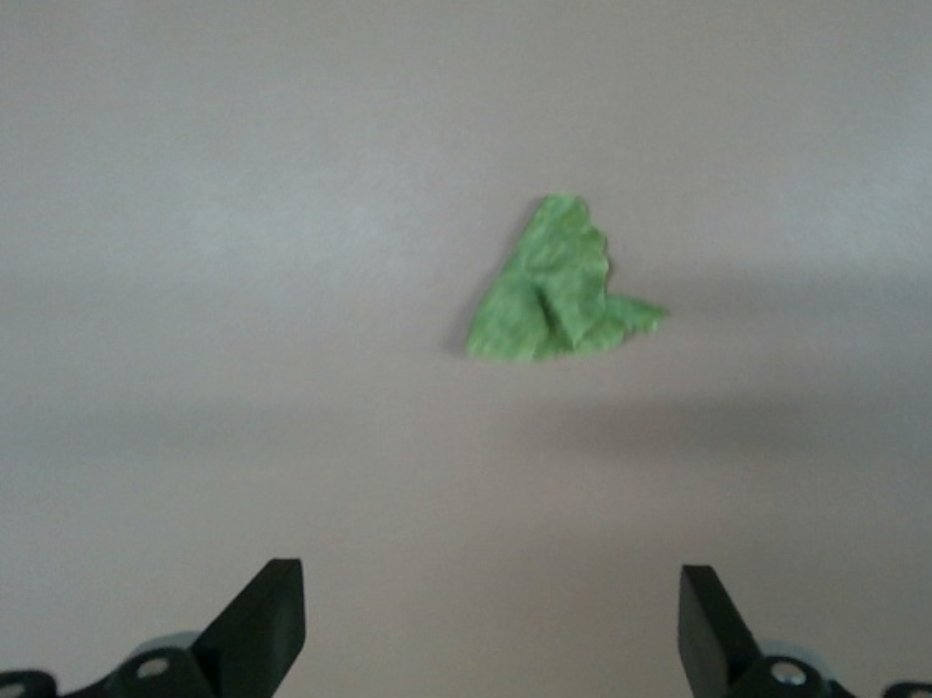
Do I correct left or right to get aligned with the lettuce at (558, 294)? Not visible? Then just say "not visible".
right
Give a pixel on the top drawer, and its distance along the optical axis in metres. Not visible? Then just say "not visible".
not visible
